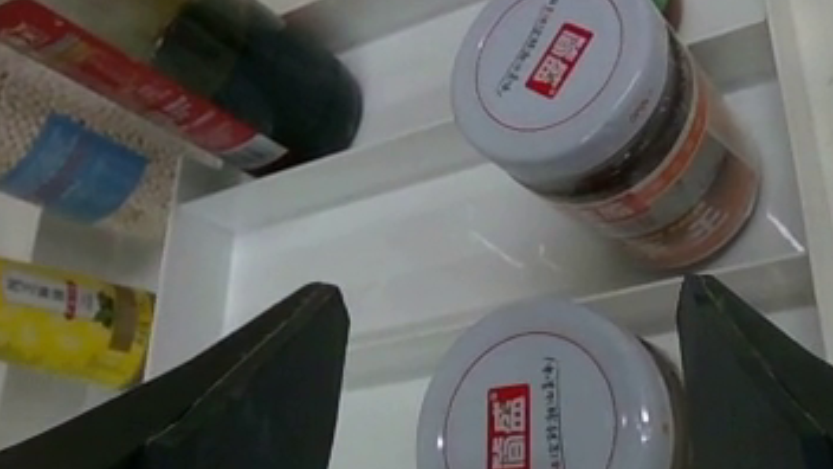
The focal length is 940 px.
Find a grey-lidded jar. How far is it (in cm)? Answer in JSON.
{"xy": [580, 98], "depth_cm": 23.6}
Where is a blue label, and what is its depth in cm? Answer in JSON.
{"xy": [76, 171], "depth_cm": 39.2}
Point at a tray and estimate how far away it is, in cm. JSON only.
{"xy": [429, 240], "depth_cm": 36.7}
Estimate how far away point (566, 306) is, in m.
0.215
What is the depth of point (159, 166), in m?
0.418
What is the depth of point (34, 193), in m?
0.391
